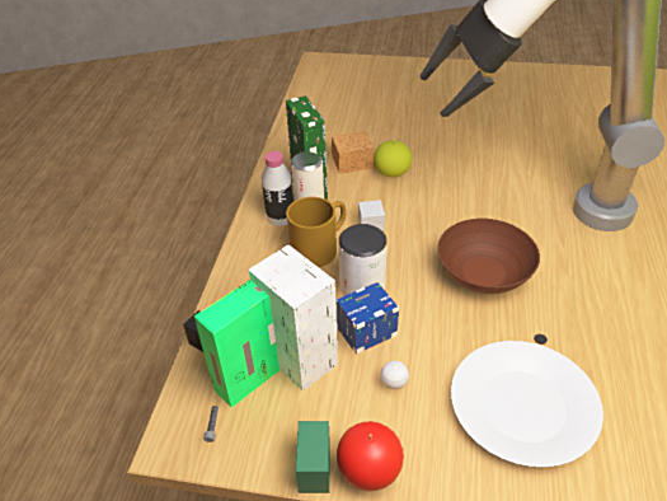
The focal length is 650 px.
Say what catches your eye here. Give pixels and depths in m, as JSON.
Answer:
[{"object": "bowl", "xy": [488, 254], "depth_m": 1.104}, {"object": "block", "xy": [313, 457], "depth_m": 0.785}, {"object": "bottle", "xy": [276, 188], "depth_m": 1.122}, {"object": "ball", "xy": [394, 374], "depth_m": 0.895}]

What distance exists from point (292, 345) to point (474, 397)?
263 mm

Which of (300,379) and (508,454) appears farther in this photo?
(300,379)

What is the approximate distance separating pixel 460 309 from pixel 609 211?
33.5 centimetres

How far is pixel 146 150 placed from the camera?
2.82 metres

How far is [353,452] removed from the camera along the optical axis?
2.540ft

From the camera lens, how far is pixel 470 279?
1067 mm

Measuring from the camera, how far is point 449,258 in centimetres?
108.0

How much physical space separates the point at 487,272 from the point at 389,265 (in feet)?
0.53

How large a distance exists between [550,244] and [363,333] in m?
0.40

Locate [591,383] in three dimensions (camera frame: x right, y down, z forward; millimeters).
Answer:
(354, 182, 897)

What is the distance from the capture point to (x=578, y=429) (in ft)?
2.81

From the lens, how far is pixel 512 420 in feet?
2.88

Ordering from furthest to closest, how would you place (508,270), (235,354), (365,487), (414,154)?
(414,154) > (508,270) > (235,354) > (365,487)

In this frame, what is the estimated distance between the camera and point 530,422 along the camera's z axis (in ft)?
2.86

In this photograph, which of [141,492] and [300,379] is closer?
[300,379]

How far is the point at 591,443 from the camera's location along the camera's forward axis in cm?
83.2

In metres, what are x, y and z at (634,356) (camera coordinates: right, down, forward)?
(0.437, 0.154, 0.952)
